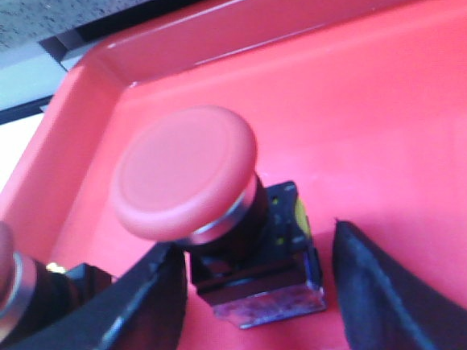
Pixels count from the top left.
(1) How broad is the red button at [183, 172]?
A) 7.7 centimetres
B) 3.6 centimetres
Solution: B)
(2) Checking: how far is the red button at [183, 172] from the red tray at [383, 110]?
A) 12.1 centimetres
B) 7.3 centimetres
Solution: A)
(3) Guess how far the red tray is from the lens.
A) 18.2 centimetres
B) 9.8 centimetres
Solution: A)
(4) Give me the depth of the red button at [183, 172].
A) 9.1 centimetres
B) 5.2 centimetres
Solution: A)
